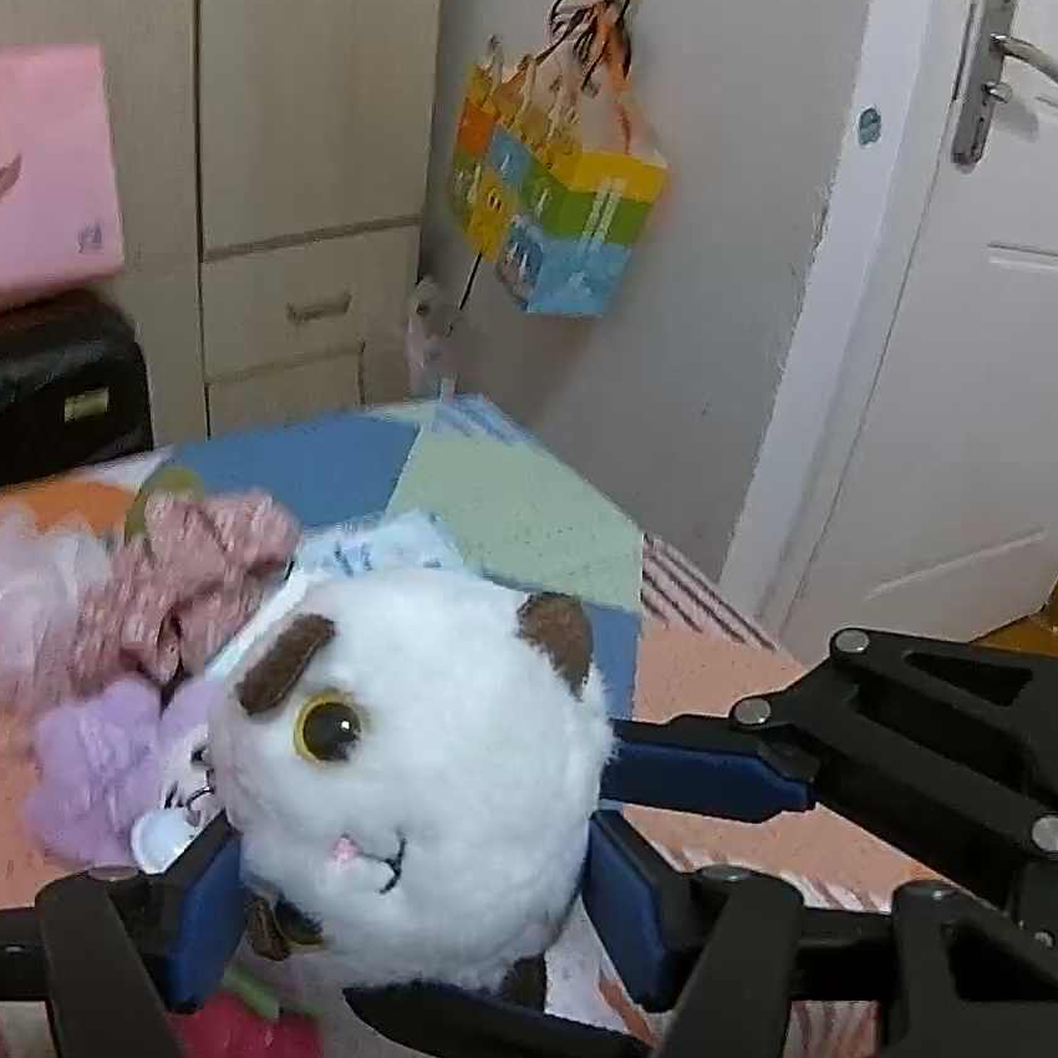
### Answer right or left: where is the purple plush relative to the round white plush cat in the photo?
Left.

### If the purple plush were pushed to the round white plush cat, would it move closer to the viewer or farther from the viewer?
Closer.

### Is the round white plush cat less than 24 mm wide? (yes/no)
No.

